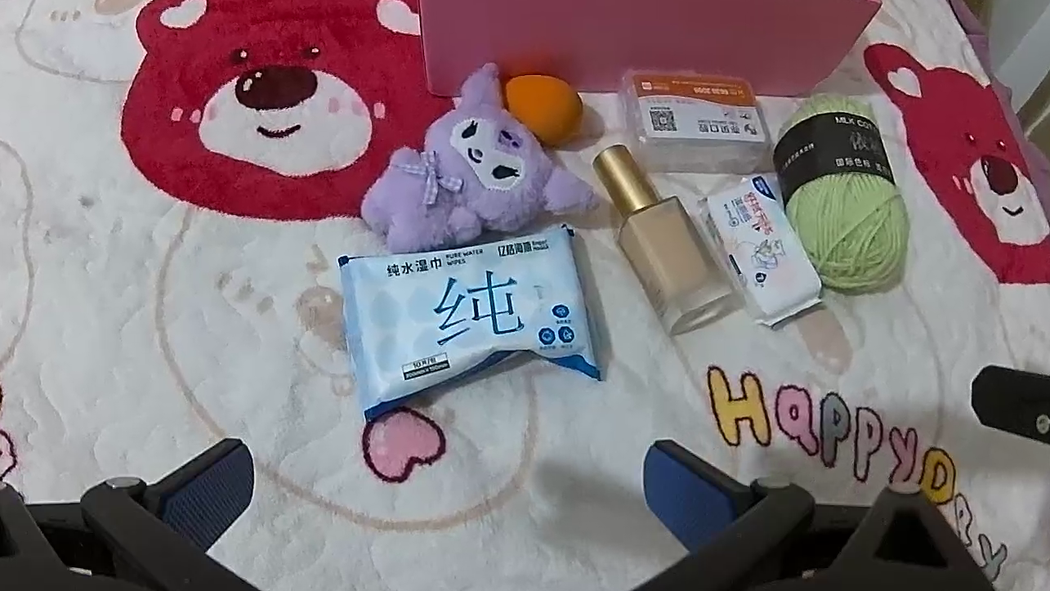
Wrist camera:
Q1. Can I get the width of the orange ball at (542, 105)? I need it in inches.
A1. 2.0in

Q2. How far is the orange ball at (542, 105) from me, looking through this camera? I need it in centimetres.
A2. 33.5cm

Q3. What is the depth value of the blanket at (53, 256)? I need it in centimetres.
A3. 32.6cm

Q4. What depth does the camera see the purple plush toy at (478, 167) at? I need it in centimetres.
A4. 31.1cm

